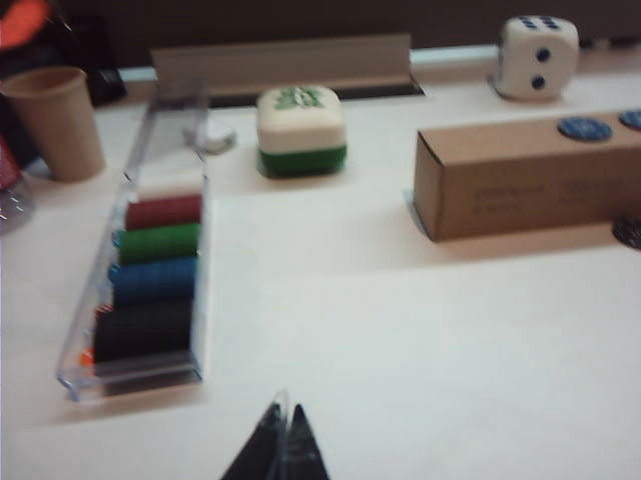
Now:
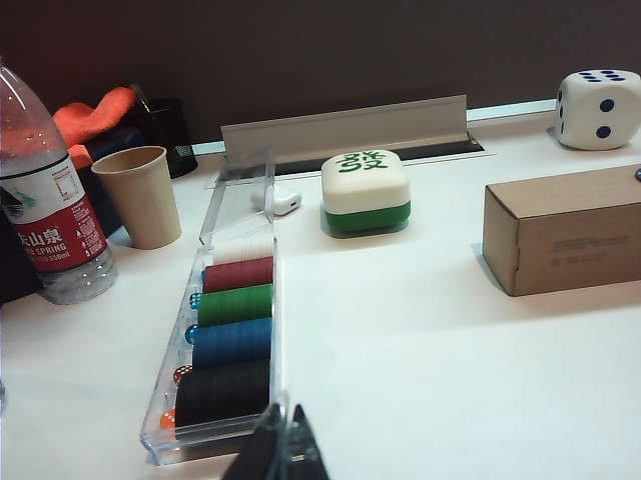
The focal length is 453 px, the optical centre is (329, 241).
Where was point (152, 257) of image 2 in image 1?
[73, 191]
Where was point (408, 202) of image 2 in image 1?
[344, 145]
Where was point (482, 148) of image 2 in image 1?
[422, 92]
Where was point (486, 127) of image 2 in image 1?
[429, 70]
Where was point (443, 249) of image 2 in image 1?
[375, 193]
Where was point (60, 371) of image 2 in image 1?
out of view
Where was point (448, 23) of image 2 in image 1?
out of view
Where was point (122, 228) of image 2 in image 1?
[39, 158]
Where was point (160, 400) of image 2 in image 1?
[80, 338]
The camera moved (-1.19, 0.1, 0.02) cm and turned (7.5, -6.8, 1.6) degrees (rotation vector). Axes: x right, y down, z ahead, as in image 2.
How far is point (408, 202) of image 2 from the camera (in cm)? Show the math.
Same point in image 1: (344, 145)
Lens distortion: small
Corrected for the turn = (344, 145) rotated by (-7.5, 6.8, -1.6) degrees = (396, 204)
Disparity in x = 396 - 408 = -12 px
Pixels from centre = 396 - 329 = 67 px
Depth = (focal length × move right - pixels from centre × move ahead) / disparity = (453 × (-1.19) - 67 × 0.02) / (-12) = (-539.07 - 1.34) / (-12) = -540.41 / (-12) = 45.0 cm
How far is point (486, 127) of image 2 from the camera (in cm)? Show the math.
Same point in image 1: (429, 70)
Lens distortion: small
Corrected for the turn = (429, 70) rotated by (-7.5, 6.8, -1.6) degrees = (478, 127)
Disparity in x = 478 - 486 = -8 px, too small to triangulate
Depth ≈ 69.9 cm
